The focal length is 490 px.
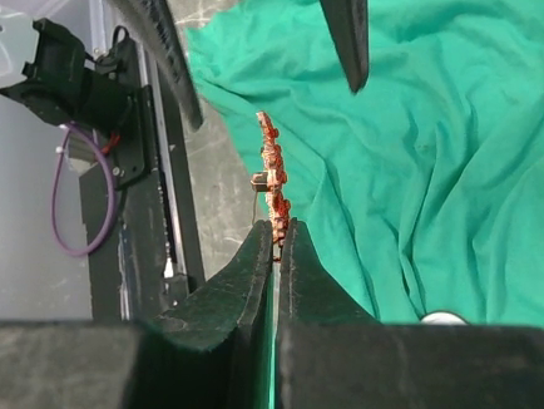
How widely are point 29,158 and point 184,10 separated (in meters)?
0.311

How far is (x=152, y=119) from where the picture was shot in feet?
1.885

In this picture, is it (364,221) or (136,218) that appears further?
(136,218)

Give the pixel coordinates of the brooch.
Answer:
[267,163]

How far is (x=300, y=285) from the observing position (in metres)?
0.095

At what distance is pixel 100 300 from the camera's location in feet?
1.804

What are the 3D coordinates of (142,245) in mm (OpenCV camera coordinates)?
(-137, 43, 536)

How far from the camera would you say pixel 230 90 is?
495mm

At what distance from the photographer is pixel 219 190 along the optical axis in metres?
0.494

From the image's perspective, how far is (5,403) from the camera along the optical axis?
3.2 cm

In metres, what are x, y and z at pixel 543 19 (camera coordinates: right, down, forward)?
(0.194, -0.132, 0.332)

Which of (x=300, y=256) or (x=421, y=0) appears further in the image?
(x=421, y=0)

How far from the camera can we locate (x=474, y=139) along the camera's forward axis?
13.93 inches

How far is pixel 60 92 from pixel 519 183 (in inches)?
16.68

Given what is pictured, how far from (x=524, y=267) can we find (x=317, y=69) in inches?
9.43

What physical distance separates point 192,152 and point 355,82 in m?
0.375

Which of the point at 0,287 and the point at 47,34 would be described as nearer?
the point at 47,34

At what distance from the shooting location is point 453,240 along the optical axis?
342 millimetres
